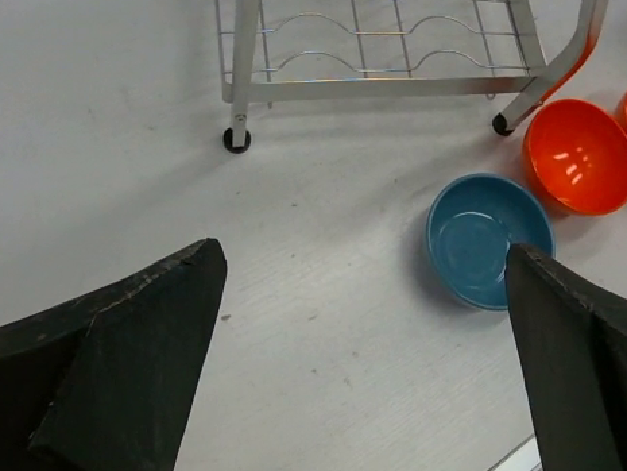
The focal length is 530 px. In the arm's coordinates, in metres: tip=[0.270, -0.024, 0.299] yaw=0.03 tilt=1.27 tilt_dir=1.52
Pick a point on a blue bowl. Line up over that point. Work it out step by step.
Blue bowl: pixel (482, 213)
Where the gripper would land: (279, 346)
Offset right in the image ≈ 0.172 m
Offset up in the image ≈ 0.121 m
Image right, in the arm's axes = (cos(yaw), sin(yaw)) = (cos(0.03), sin(0.03)) = (1.000, 0.030)
Image up, in the arm's axes = (-sin(yaw), cos(yaw)) = (-0.030, 1.000)
Move = offset right × image right + offset up × image up = 0.172 × (1.000, 0.030) + 0.121 × (-0.030, 1.000) = (0.168, 0.126) m
Target = tip + move = (0.270, -0.024) + (0.168, 0.126) = (0.438, 0.102) m
Distance to move = √(0.168² + 0.126²) = 0.210 m
Lined up already (within 0.02 m)? 0.210 ≥ 0.02, so no
